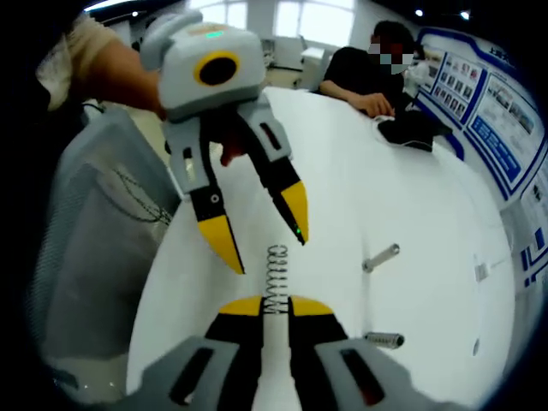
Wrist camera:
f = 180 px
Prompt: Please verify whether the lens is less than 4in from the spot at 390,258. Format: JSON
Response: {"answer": false}

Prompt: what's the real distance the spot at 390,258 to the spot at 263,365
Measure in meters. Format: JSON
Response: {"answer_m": 0.166}

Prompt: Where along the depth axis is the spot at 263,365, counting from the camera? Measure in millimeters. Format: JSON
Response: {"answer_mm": 129}

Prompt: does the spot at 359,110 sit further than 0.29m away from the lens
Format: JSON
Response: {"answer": true}

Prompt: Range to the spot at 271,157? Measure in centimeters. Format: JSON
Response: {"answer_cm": 13.0}

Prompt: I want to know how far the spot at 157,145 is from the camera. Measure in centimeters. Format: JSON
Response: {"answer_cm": 135.1}

